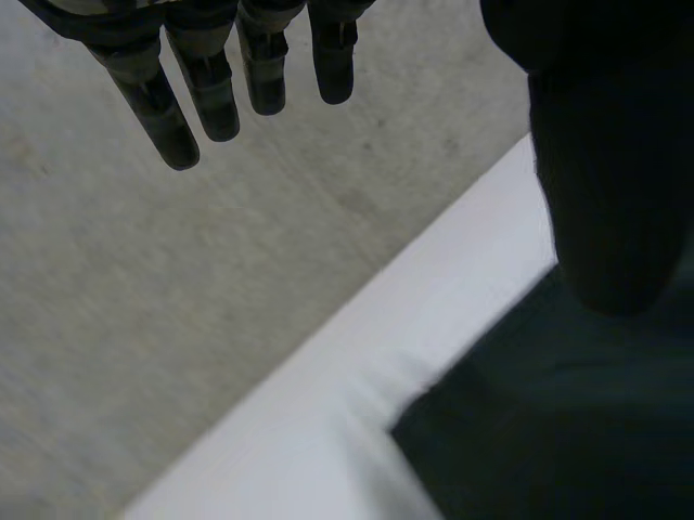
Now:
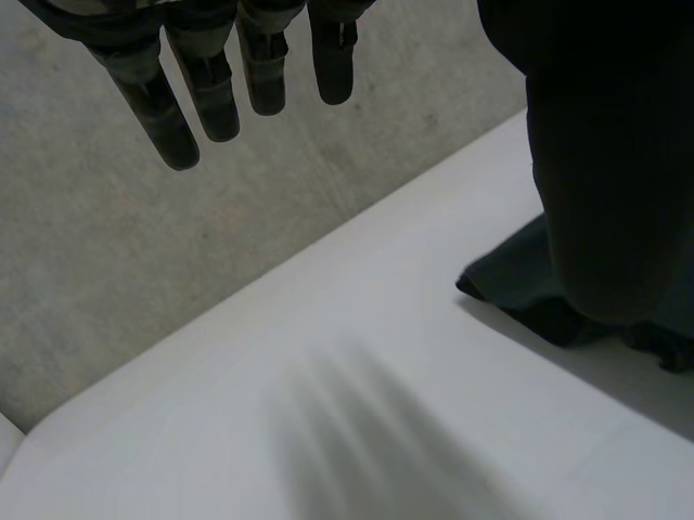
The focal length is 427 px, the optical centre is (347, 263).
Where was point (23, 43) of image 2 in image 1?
[9, 153]
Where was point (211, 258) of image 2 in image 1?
[239, 340]
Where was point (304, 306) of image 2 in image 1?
[349, 385]
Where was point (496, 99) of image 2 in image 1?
[517, 107]
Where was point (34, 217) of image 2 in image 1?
[42, 331]
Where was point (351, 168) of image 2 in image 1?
[374, 212]
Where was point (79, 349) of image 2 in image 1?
[110, 468]
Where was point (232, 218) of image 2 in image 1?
[254, 292]
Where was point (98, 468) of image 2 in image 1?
out of view
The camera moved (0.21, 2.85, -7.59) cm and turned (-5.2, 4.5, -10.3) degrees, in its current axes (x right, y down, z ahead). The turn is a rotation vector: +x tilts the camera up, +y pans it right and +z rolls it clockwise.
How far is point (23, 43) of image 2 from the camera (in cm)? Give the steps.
Match in image 1: (9, 153)
Lens distortion: small
Corrected for the turn = (9, 153) rotated by (5.2, -4.5, 10.3) degrees = (-31, 32)
Shift in x = -31 - 23 = -54 px
Pixels from centre = -31 - 347 = -378 px
Depth = (focal length * move right - pixels from centre * move ahead) / shift = (427 * 0.21 - (-378) * (-7.59)) / (-54) = (89.67 - 2869.02) / (-54) = -2779.35 / (-54) = 51.5 cm
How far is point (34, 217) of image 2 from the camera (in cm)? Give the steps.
Match in image 1: (42, 331)
Lens distortion: small
Corrected for the turn = (42, 331) rotated by (5.2, -4.5, 10.3) degrees = (-14, 233)
Shift in x = -14 - 34 = -48 px
Pixels from centre = -14 - 347 = -361 px
Depth = (focal length * move right - pixels from centre * move ahead) / shift = (427 * 0.21 - (-361) * (-7.59)) / (-48) = (89.67 - 2739.99) / (-48) = -2650.32 / (-48) = 55.2 cm
